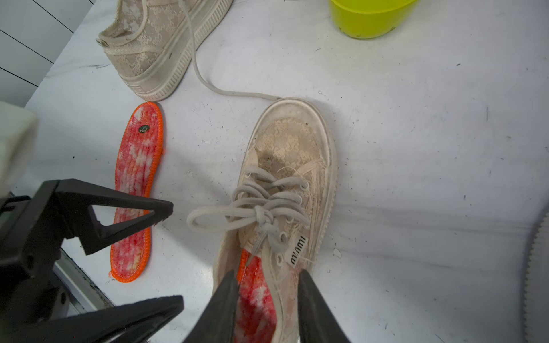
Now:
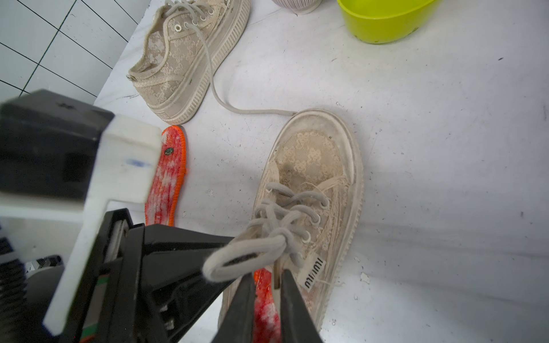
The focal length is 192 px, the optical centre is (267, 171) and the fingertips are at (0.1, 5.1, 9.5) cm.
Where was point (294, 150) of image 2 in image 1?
[272, 137]
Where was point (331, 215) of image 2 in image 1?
[311, 195]
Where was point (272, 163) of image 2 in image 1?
[251, 150]
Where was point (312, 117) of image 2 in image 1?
[288, 105]
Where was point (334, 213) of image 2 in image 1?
[314, 194]
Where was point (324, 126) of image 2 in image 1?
[301, 113]
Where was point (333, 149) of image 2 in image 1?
[309, 135]
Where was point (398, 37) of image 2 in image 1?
[377, 35]
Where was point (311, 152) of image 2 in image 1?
[289, 139]
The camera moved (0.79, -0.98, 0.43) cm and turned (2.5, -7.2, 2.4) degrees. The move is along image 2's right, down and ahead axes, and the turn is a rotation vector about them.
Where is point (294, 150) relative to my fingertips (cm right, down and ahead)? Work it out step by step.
Match in image 1: (272, 137)
Lens distortion: small, but non-square pixels can throw off triangulation
Depth by eye ≈ 19.6 cm
Right of the camera ≈ 2.8 cm
Down from the camera ≈ -2.0 cm
From the fingertips = (right, down, depth) - fingertips = (2.8, -2.0, 19.6) - (0.1, 5.1, 9.5) = (2.7, -7.1, 10.1) cm
Between the fingers? no
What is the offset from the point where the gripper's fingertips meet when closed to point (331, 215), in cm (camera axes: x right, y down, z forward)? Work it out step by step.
Match in image 1: (311, 195)
Lens distortion: small, but non-square pixels can throw off triangulation
Depth by eye ≈ 16.3 cm
Right of the camera ≈ 5.5 cm
Down from the camera ≈ 3.5 cm
From the fingertips = (right, down, depth) - fingertips = (5.5, 3.5, 16.3) - (0.1, 5.1, 9.5) = (5.4, -1.6, 6.8) cm
Between the fingers? no
